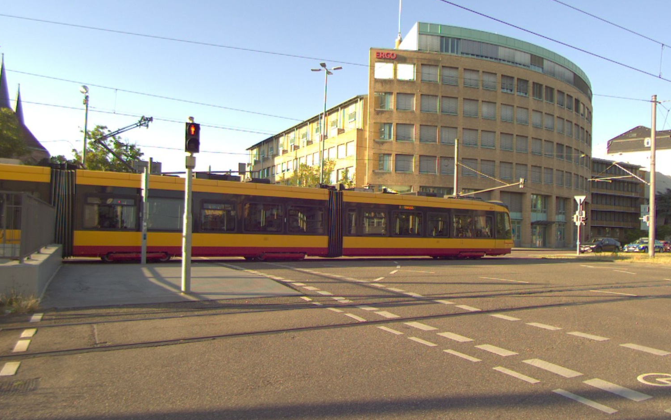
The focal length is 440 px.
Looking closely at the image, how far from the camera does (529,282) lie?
11960 millimetres

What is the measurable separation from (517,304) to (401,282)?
2.86m

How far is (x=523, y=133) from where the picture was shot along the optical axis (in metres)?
58.1

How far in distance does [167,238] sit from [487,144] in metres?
46.9

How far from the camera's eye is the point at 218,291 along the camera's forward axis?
845cm

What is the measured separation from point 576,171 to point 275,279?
224 feet

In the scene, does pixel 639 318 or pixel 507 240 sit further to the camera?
pixel 507 240

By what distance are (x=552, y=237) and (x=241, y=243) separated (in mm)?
56306

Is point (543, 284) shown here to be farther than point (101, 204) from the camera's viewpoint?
No

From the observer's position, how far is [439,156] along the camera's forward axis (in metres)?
53.3

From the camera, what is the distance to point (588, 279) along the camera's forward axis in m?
13.2

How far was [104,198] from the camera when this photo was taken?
1587 centimetres

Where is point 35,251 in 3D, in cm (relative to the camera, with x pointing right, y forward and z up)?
(-652, 931, -87)

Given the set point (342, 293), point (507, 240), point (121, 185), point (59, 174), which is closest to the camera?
point (342, 293)

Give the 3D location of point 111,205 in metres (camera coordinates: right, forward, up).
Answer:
(-8.26, 15.93, 0.17)

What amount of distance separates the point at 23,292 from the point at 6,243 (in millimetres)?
8135

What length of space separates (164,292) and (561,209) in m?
67.0

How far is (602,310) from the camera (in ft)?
26.6

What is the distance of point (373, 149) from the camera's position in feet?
171

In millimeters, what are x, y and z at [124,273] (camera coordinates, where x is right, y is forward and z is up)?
(-4969, 10165, -1425)

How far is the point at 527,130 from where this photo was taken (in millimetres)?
58271

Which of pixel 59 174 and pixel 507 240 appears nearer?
pixel 59 174

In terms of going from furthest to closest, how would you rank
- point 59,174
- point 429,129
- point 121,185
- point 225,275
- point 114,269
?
point 429,129
point 121,185
point 59,174
point 114,269
point 225,275
